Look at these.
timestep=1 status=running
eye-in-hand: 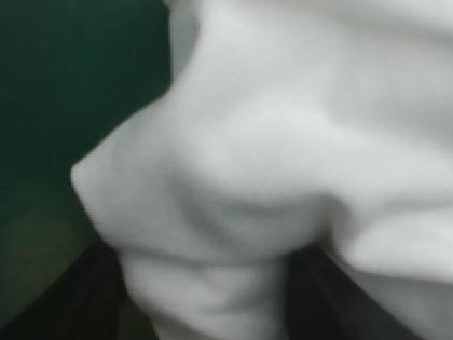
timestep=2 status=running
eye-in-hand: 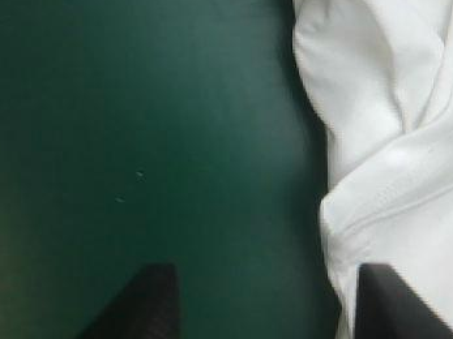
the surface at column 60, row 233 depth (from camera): 27.6 cm
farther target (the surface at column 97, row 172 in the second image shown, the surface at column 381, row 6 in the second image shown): The surface at column 97, row 172 in the second image shown
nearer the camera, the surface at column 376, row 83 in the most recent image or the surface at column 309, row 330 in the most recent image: The surface at column 376, row 83 in the most recent image
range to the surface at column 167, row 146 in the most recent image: 27.5 cm
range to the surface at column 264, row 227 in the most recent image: 28.0 cm
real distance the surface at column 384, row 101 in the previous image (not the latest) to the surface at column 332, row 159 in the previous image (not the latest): 1.5 cm
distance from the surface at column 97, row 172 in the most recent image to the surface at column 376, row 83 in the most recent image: 12.1 cm
